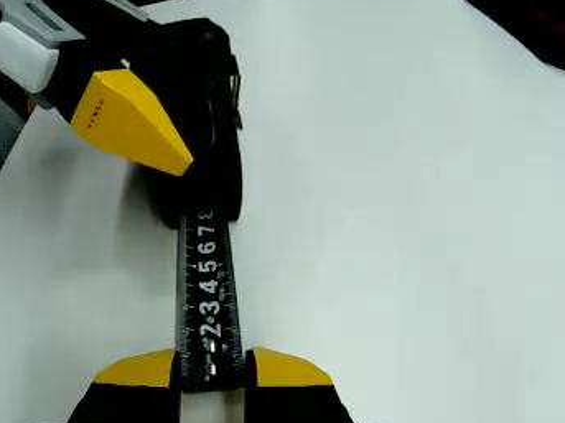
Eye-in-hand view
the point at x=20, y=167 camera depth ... 8.4 inches
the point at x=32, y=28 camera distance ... 3.6 inches
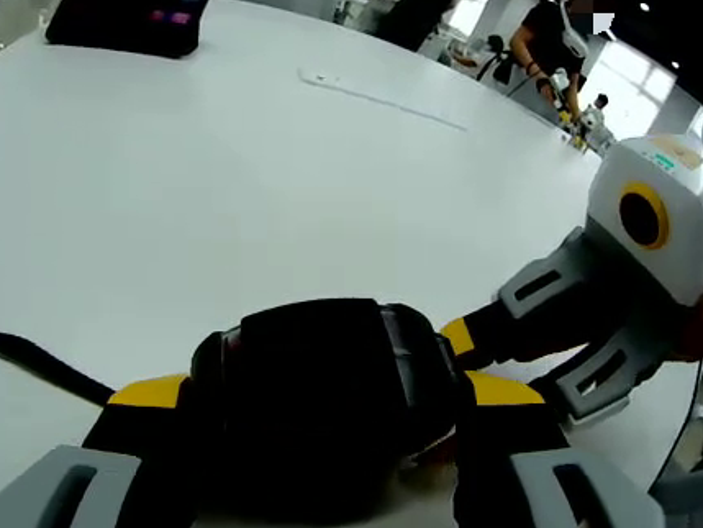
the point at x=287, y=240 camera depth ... 8.6 inches
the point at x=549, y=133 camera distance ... 40.5 inches
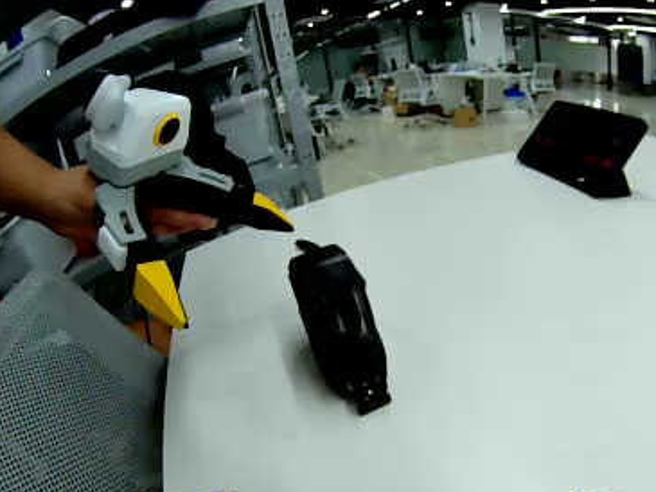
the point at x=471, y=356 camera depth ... 9.8 inches
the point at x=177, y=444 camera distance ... 9.7 inches
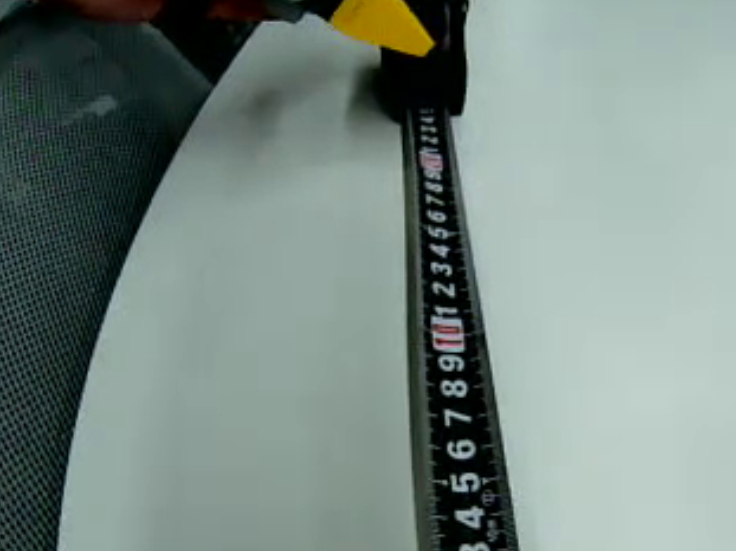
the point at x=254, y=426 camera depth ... 6.5 inches
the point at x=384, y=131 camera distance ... 10.8 inches
